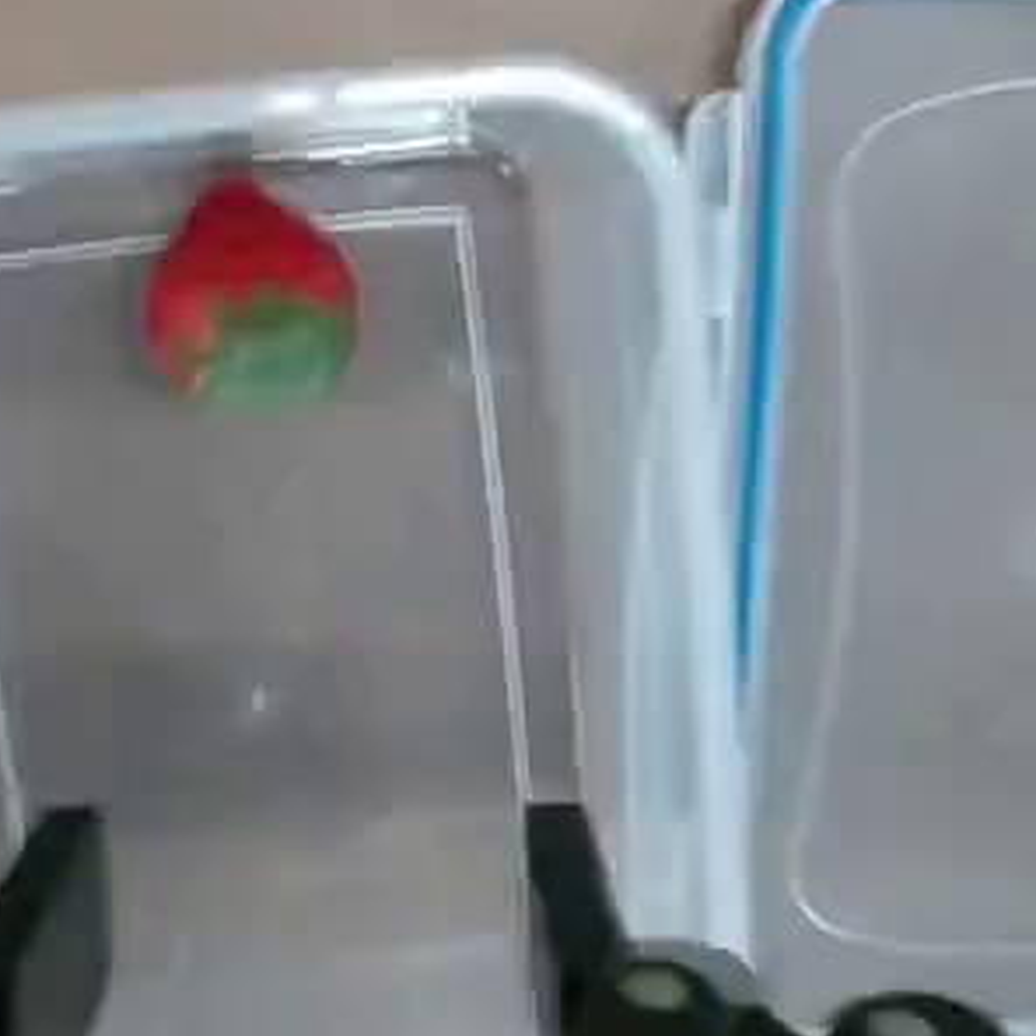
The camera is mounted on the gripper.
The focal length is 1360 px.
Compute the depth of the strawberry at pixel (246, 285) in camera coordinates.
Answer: The depth is 19 cm.
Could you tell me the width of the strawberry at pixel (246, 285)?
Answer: 3 cm wide.
